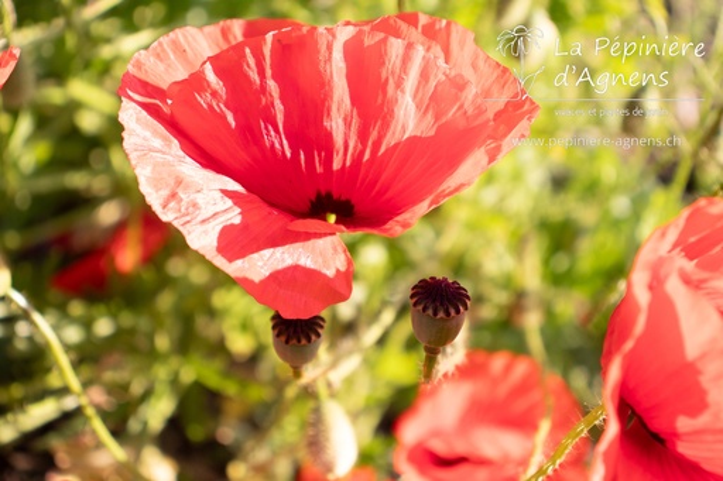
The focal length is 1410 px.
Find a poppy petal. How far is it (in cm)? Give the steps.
Pixel: (343, 122)
Endpoints: (171, 105), (518, 136)
Span in the image = √((518 - 171)² + (136 - 105)²) = 348 px
Actual span ≈ 6.1 cm
Depth = focal length × actual span / span in the image = 1410 × 6.1 / 348 = 24.7 cm
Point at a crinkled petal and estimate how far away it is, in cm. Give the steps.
Pixel: (236, 226)
Endpoints: (120, 119), (335, 302)
Span in the image = √((335 - 120)² + (302 - 119)²) = 282 px
Actual span ≈ 4.7 cm
Depth = focal length × actual span / span in the image = 1410 × 4.7 / 282 = 23.5 cm
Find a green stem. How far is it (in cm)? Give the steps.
Pixel: (71, 378)
Endpoints: (12, 288), (134, 473)
Span in the image = √((134 - 12)² + (473 - 288)²) = 222 px
Actual span ≈ 4.2 cm
Depth = focal length × actual span / span in the image = 1410 × 4.2 / 222 = 26.7 cm
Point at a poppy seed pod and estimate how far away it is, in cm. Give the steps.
Pixel: (437, 316)
Endpoints: (427, 381), (444, 278)
Span in the image = √((444 - 427)² + (381 - 278)²) = 104 px
Actual span ≈ 1.9 cm
Depth = focal length × actual span / span in the image = 1410 × 1.9 / 104 = 25.8 cm
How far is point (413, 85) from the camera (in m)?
0.244
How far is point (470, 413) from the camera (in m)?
0.334
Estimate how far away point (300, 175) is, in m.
0.256
